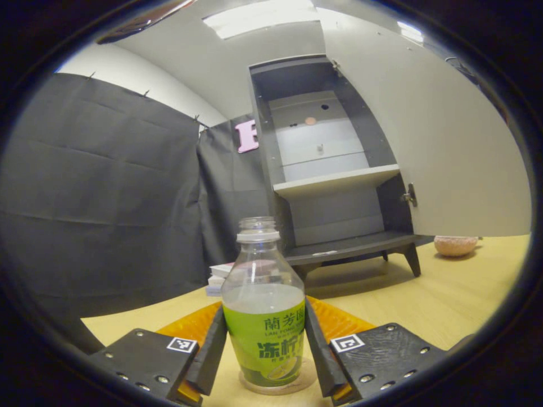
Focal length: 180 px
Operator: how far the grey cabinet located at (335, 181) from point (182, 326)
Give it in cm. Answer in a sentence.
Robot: From the grey cabinet located at (335, 181) to point (182, 326) it is 35.0 centimeters.
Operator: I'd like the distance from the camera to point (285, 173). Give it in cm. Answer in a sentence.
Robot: In camera coordinates, point (285, 173) has a depth of 59.1 centimeters.
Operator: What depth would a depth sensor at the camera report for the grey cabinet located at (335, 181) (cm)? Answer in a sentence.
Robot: The grey cabinet located at (335, 181) has a depth from the camera of 34.4 centimeters.
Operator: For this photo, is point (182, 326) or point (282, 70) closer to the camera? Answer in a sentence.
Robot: Between point (182, 326) and point (282, 70), the lens is nearest to point (182, 326).
